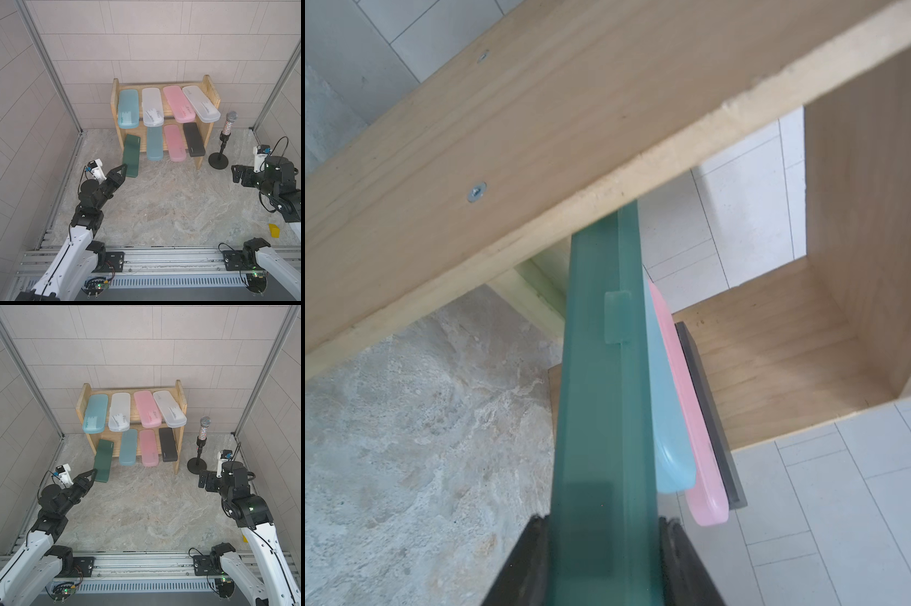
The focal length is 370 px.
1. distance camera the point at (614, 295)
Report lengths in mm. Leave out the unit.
110
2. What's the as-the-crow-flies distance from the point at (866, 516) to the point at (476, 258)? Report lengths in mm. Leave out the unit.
878
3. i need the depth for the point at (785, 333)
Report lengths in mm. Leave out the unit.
439
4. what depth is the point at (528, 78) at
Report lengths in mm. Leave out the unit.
190
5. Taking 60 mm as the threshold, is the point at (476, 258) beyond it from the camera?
yes
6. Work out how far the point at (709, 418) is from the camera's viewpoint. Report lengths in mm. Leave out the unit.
385
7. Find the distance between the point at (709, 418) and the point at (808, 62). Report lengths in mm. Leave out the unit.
334
